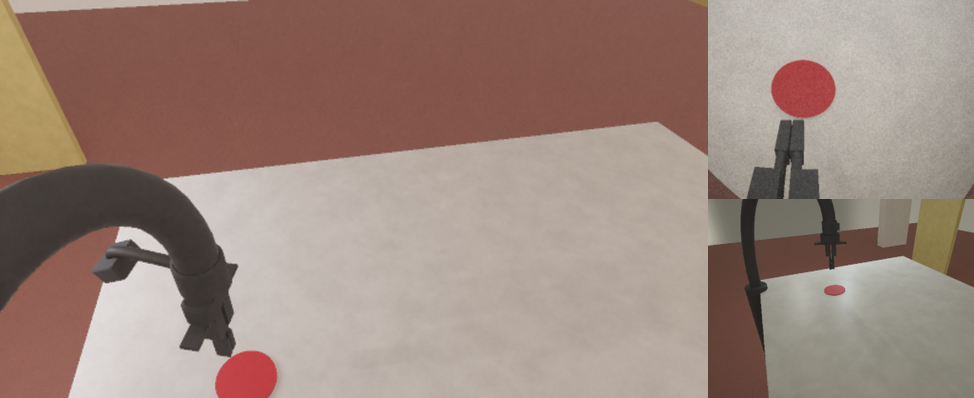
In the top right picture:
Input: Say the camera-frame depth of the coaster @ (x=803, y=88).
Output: Looks like 23.3 centimeters.
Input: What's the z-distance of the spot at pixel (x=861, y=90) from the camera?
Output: Close to 25.4 centimeters.
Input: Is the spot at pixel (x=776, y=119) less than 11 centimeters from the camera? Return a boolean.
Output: False
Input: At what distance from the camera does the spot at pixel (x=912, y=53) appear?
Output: 23.8 centimeters.
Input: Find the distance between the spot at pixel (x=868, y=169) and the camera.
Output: Looks like 35.9 centimeters.
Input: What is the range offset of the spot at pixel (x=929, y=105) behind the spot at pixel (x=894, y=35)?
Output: The gap is 7.5 centimeters.
